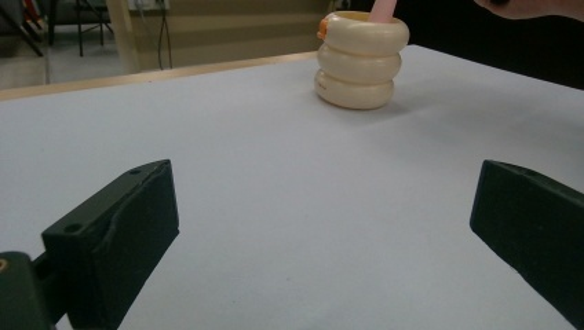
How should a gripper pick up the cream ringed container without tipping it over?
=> Grip it gently around its sides and keep it upright so that whatever is standing in it doesn't fall out.
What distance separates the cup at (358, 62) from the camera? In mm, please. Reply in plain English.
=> It's about 336 millimetres away.
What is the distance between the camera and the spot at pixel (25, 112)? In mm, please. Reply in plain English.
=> 308 millimetres, roughly.
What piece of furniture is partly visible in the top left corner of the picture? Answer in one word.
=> Chair
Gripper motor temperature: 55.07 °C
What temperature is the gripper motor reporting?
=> The gripper motor is reporting 55.07 °C.
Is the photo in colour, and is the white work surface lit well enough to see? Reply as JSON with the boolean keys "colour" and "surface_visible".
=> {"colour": true, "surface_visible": true}
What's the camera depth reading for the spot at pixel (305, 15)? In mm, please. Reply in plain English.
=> 1649 millimetres or so.
